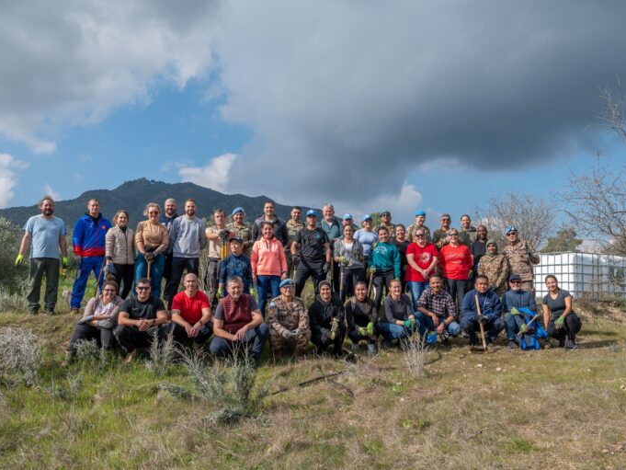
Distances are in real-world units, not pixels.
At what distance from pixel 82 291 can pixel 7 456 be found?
388 cm

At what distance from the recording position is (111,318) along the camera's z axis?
264 inches

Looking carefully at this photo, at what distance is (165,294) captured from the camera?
8350 millimetres

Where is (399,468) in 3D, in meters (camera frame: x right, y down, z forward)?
(0.68, 1.83, 3.82)

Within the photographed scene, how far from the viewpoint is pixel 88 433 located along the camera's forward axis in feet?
15.6

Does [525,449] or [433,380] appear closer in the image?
[525,449]

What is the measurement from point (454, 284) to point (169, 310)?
512 centimetres

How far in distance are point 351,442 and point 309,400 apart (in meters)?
1.28

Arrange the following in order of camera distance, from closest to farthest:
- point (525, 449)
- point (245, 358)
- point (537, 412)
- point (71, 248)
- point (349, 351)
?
point (525, 449) → point (537, 412) → point (245, 358) → point (349, 351) → point (71, 248)

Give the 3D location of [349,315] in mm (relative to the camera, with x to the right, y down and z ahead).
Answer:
(588, 1283, 7799)

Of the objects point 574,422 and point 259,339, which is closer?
point 574,422

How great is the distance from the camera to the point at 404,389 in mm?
5807

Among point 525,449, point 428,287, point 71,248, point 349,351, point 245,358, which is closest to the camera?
point 525,449

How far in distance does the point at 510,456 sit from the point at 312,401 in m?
2.18

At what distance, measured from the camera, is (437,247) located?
9.65 m

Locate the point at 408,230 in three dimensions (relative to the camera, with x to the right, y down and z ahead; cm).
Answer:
(191, -9, 977)

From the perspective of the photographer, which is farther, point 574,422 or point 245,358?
point 245,358

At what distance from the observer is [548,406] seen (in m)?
4.88

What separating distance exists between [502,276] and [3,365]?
8.11 m

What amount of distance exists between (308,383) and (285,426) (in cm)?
156

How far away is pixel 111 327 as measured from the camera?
6.72m

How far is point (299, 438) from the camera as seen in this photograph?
4.28 m

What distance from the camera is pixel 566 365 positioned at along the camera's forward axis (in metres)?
6.87
